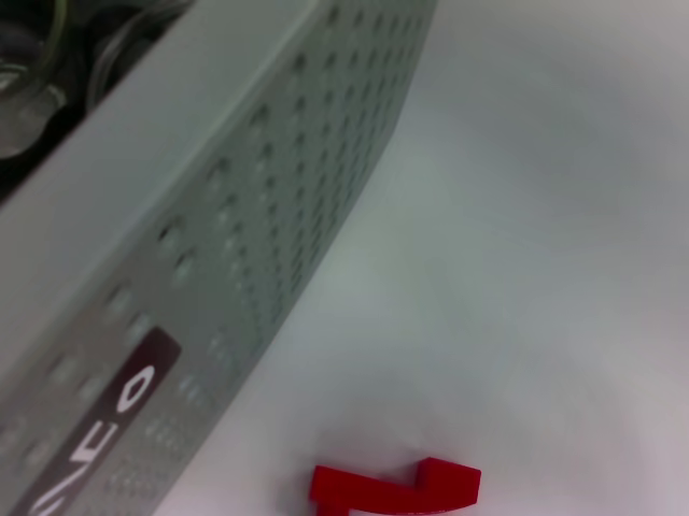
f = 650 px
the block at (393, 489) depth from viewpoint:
7.4 in
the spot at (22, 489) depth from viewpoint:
3.4 in
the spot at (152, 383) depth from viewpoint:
4.3 in
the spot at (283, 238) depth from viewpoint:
5.5 in
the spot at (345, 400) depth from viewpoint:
8.1 in
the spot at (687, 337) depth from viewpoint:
8.7 in
